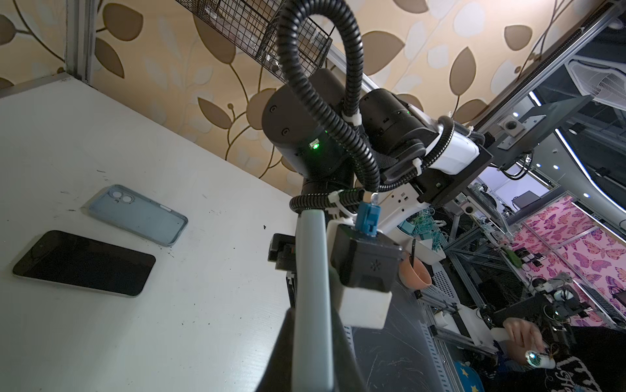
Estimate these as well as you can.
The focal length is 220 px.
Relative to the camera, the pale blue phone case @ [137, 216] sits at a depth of 421 millimeters.
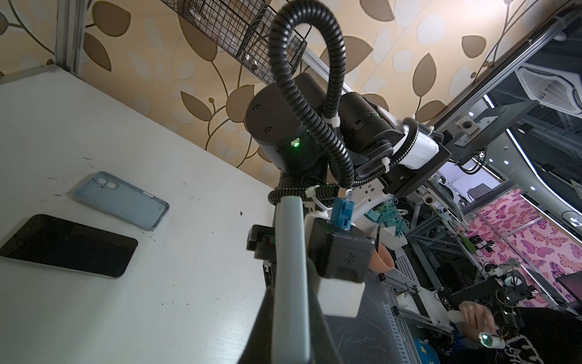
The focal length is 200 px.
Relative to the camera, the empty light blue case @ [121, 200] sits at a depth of 416 millimeters.
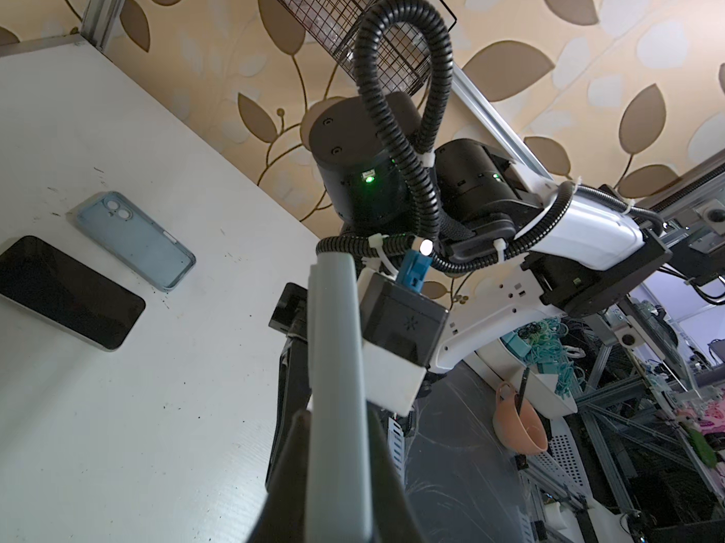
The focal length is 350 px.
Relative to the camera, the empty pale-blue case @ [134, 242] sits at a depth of 477 millimeters.
